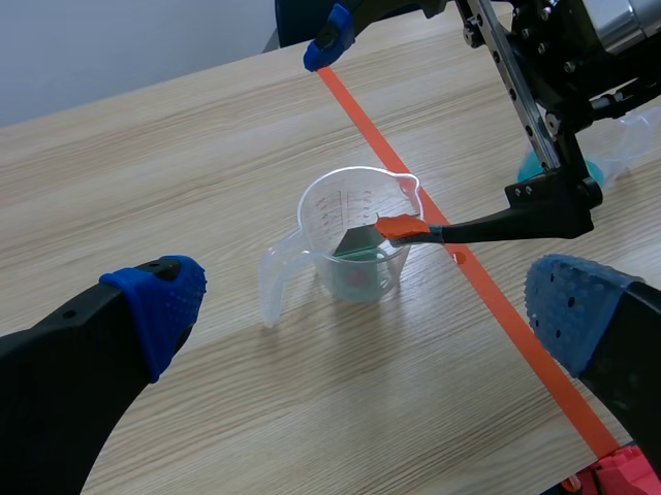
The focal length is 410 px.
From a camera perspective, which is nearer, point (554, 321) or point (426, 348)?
point (554, 321)

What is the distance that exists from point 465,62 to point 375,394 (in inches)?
18.18

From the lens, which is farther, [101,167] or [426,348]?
[101,167]

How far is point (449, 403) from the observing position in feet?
1.016

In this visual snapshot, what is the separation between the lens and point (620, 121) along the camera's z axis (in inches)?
14.42

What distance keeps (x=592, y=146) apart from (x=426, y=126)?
6.85 inches

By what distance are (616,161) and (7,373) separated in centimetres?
40.6

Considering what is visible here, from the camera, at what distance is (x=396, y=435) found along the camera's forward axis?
0.983 feet

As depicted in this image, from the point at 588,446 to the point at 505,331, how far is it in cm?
9.7

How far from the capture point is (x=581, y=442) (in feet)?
0.952

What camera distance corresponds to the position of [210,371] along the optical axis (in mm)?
332

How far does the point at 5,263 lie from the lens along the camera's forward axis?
0.397 m

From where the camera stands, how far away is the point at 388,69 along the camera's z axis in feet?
1.785

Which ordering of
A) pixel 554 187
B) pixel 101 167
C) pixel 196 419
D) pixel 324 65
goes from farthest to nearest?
pixel 101 167
pixel 196 419
pixel 324 65
pixel 554 187

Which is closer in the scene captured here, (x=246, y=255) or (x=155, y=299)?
(x=155, y=299)

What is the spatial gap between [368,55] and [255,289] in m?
0.386

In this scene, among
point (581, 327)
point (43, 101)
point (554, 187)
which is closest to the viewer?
point (581, 327)

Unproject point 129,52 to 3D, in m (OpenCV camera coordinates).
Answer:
(-0.473, -0.473, 0.930)

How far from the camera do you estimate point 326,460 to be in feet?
0.962

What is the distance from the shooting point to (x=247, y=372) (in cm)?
33.0

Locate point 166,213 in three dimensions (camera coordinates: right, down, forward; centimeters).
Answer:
(-17.4, -4.4, 42.3)

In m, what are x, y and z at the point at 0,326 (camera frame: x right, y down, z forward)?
(-0.299, 0.064, 0.361)
